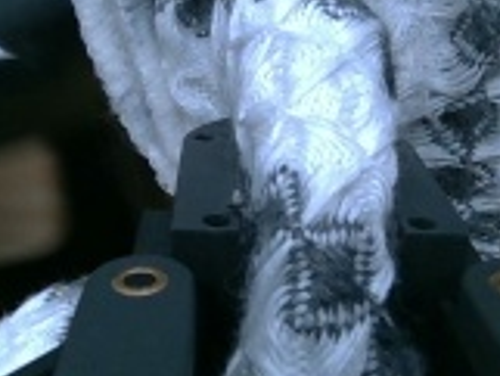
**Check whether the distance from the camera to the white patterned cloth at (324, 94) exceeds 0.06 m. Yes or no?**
yes

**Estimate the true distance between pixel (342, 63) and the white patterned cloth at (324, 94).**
About 0.005 m apart.

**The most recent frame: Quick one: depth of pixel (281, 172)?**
The camera is 0.081 m from pixel (281, 172).

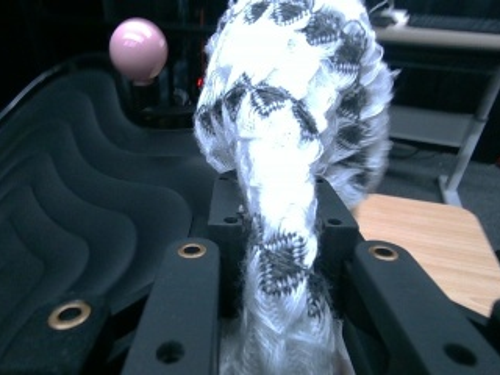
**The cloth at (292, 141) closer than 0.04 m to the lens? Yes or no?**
no

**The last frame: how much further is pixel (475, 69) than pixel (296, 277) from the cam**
It's 1.301 m deeper.

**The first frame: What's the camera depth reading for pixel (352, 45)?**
I'd say 0.087 m.

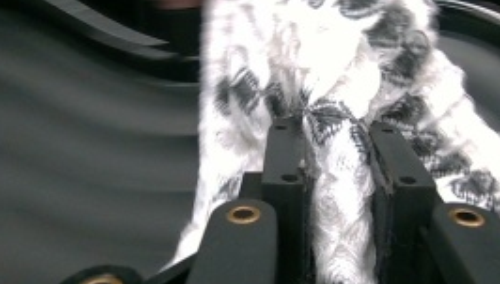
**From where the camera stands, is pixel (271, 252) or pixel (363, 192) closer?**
It looks like pixel (271, 252) is nearer.

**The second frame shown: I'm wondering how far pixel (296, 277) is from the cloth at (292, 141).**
Roughly 0.034 m.

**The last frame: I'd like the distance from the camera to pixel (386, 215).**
The depth is 0.077 m.

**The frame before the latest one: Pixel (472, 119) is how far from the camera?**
About 1.442 m.

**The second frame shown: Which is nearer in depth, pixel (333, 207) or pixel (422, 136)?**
That's pixel (333, 207).

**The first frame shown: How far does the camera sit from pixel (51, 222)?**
I'd say 0.230 m.

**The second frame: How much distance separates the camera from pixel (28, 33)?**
The camera is 1.293 m from pixel (28, 33).

